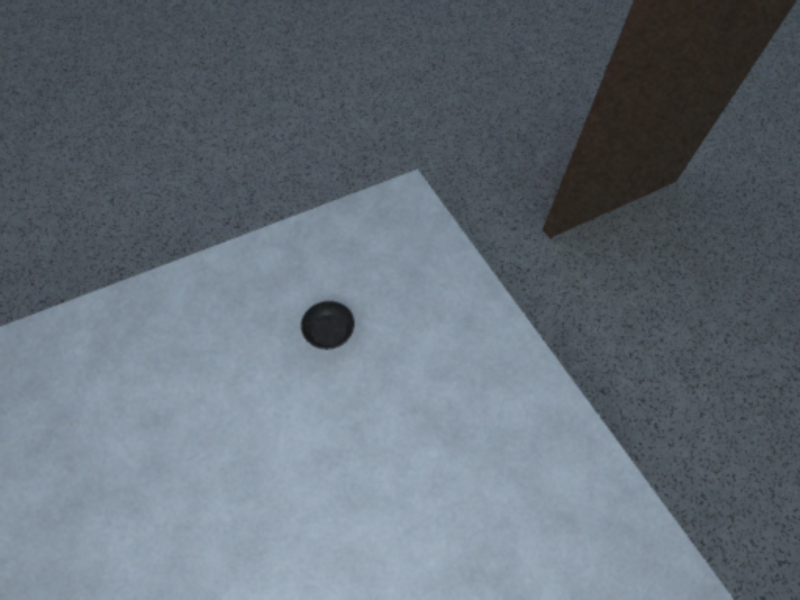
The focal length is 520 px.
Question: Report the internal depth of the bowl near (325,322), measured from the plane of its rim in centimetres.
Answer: 1.9

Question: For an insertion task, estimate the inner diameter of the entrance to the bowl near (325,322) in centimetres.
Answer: 7.5

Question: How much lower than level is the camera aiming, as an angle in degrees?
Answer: 59

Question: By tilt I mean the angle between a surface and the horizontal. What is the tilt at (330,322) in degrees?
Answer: 2

